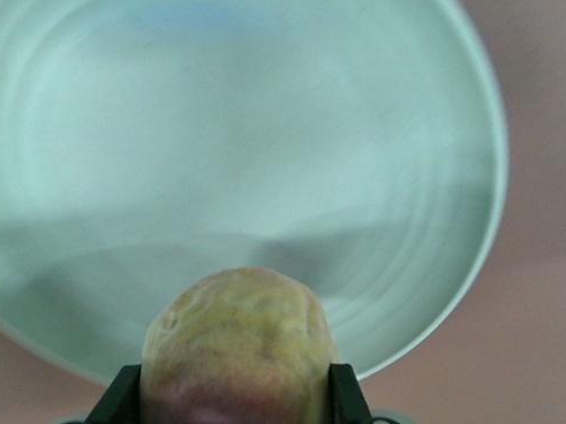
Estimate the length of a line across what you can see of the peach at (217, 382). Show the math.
True size ≈ 6.0 cm
Edge pixels: (142, 382), (326, 382)
Size in the image = 326 - 142 = 184 px
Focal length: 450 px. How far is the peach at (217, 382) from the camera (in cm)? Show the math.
Distance from the camera = focal length × true size / size in the image = 450 × 6.0 / 184 = 14.7 cm
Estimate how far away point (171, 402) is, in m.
0.14
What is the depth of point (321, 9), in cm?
14.3
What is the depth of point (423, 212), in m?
0.18
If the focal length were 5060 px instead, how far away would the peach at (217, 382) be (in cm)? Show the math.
Distance from the camera = focal length × true size / size in the image = 5060 × 6.0 / 184 = 165.0 cm
